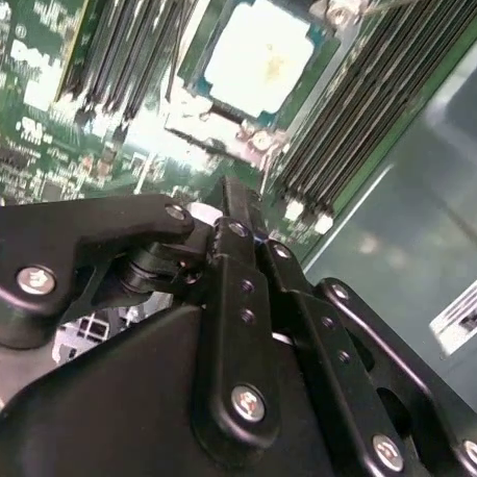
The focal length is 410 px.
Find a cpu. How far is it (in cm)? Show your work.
Location: (259, 53)
Opposite edges: (220, 37), (298, 78)
Size in the image = sqrt((298 - 220)^2 + (78 - 37)^2) = 88 px
Physical size: about 4.4 cm
Depth = focal length * physical size / size in the image = 410 * 4.4 / 88 = 20.5 cm
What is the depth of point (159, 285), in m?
0.110
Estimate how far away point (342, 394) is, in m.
0.073
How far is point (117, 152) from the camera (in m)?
0.238
